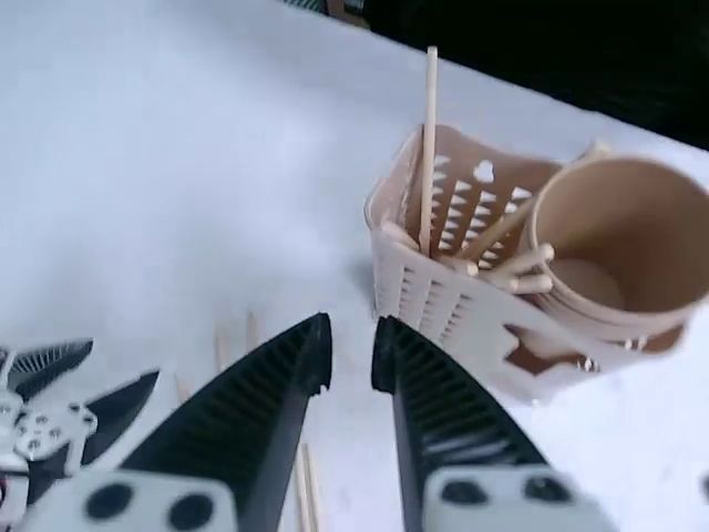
For this image, determine the depth of the basket at pixel column 427, row 297. 25.2 centimeters.
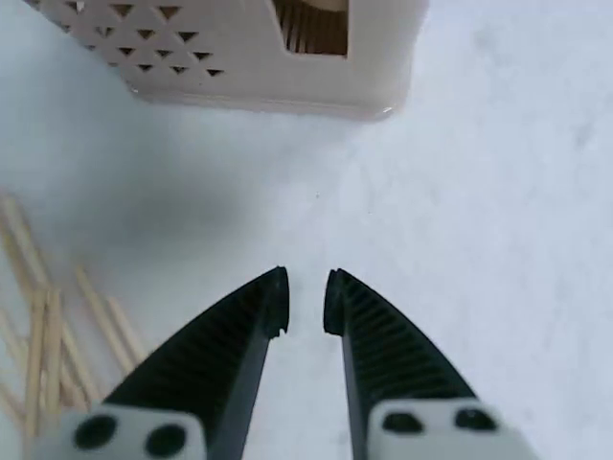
For this image, determine the depth of the loose chopsticks at pixel column 43, row 335. 21.6 centimeters.
